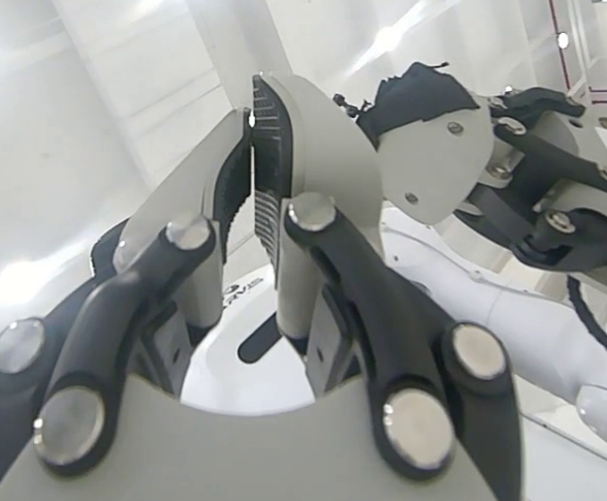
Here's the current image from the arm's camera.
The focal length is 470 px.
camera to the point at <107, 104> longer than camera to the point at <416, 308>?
yes
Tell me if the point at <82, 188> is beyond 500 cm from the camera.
no
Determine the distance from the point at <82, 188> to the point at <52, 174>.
Around 20 cm, point to point.
